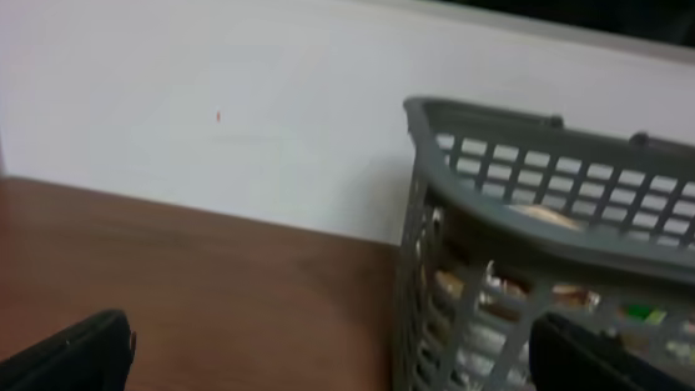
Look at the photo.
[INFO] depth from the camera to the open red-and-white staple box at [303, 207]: not in this picture
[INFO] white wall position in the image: [206, 103]
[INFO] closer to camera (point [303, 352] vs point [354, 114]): point [303, 352]
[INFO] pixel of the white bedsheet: not in this picture
